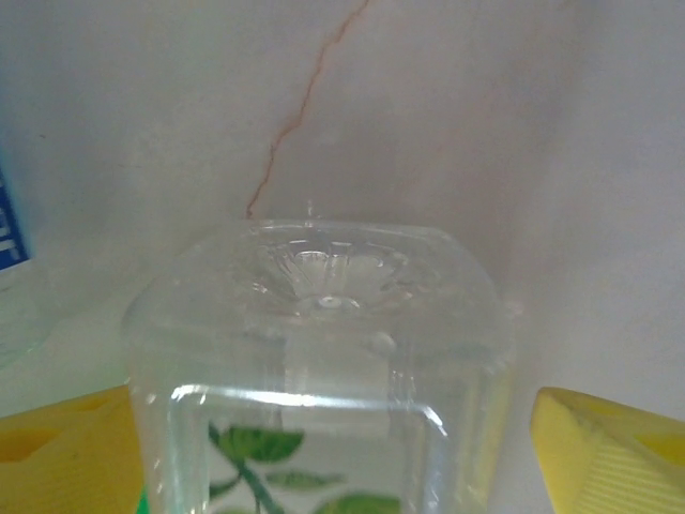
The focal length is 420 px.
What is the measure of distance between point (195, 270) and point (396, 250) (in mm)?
53

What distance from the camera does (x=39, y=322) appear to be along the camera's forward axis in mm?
115

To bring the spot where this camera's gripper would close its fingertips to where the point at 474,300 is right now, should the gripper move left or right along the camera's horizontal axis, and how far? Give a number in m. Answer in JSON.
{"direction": "right", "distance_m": 0.035}

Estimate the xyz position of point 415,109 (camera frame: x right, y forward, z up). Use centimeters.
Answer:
(1.8, 10.3, 3.6)

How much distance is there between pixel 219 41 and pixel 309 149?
0.03 metres

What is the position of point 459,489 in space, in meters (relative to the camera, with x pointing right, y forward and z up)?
(0.037, 0.129, -0.072)

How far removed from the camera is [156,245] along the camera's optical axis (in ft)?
0.36

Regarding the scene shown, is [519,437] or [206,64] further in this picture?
[519,437]

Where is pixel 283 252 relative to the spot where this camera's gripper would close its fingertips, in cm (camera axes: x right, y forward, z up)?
(-1.6, 1.5, 3.5)

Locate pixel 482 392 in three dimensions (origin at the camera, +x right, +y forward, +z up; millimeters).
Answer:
(41, 122, -39)

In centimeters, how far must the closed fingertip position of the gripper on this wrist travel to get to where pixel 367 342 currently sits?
2.2

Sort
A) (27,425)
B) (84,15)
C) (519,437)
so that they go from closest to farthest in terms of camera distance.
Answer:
(27,425), (84,15), (519,437)

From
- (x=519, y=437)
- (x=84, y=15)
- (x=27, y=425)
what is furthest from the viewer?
(x=519, y=437)

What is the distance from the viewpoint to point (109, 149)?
0.10m

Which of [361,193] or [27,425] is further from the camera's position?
[361,193]

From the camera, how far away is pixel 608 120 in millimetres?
104

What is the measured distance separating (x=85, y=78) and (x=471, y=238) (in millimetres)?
103

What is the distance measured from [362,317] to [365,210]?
0.093ft

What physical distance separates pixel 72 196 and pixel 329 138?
2.64 inches

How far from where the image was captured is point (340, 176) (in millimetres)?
106

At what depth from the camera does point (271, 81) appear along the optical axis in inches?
3.96

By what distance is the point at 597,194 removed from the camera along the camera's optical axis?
109 mm

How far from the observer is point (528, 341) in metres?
0.12

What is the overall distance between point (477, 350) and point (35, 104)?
130 mm

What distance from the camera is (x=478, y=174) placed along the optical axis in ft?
0.35

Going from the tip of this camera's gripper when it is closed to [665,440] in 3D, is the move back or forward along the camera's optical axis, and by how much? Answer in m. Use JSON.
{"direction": "back", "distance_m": 0.023}

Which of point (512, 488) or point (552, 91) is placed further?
point (512, 488)
